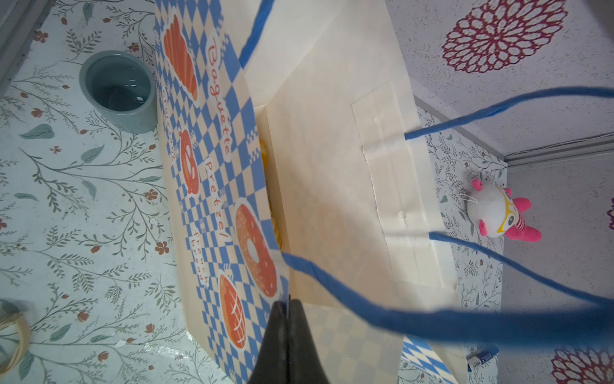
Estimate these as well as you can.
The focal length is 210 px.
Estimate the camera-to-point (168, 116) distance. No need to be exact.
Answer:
8 inches.
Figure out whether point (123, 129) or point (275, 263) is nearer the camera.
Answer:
Point (275, 263).
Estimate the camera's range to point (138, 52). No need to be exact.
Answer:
13 inches.
